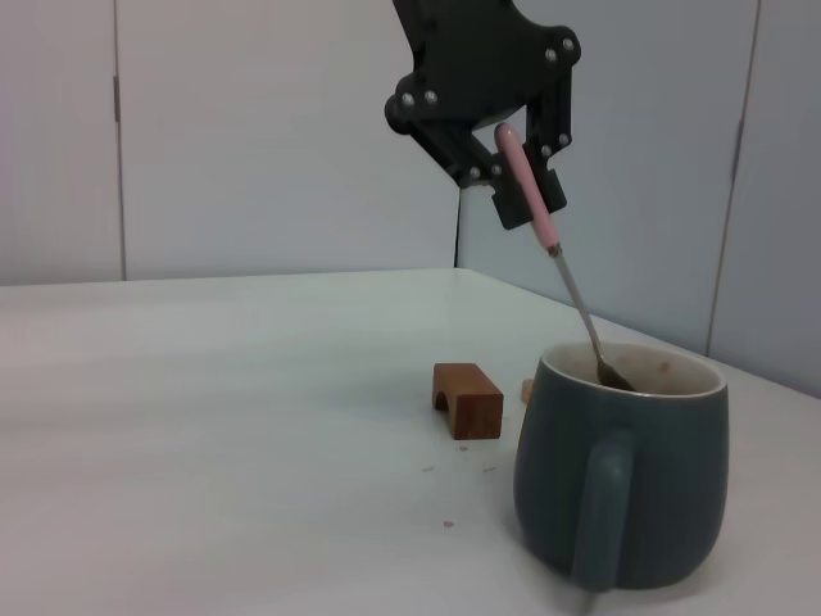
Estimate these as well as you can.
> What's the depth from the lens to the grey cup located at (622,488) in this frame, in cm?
29.2cm
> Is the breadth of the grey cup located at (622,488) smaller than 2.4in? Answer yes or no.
No
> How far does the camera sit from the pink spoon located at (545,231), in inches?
14.4in
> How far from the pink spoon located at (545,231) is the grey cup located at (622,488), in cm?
12.8cm
